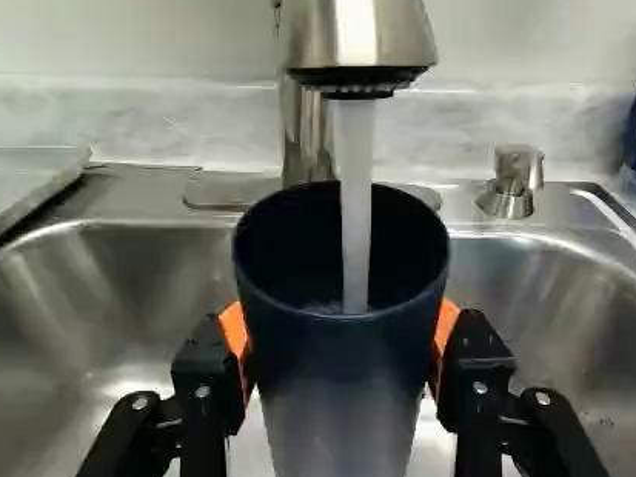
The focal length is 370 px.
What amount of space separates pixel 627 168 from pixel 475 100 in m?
0.172

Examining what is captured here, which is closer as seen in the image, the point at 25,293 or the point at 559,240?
the point at 559,240

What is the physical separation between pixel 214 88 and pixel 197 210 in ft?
0.466

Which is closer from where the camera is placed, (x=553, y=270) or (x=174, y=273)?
(x=553, y=270)

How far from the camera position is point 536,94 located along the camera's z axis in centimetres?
37.1

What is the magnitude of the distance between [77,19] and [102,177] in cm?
17.0

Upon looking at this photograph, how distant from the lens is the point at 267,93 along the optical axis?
402 mm

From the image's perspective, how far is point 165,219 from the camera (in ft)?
1.178

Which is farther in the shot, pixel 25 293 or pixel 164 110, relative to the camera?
pixel 164 110

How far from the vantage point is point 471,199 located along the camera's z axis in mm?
368

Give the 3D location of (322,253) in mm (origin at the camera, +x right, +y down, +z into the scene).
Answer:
(2, 6, 149)

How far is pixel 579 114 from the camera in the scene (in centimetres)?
37.3

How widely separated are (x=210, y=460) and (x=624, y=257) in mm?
337

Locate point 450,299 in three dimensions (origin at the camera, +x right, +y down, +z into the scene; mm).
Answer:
(129, 59, 354)

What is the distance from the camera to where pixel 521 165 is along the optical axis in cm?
31.2

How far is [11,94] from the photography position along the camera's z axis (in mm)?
433

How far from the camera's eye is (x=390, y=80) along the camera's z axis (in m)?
0.109
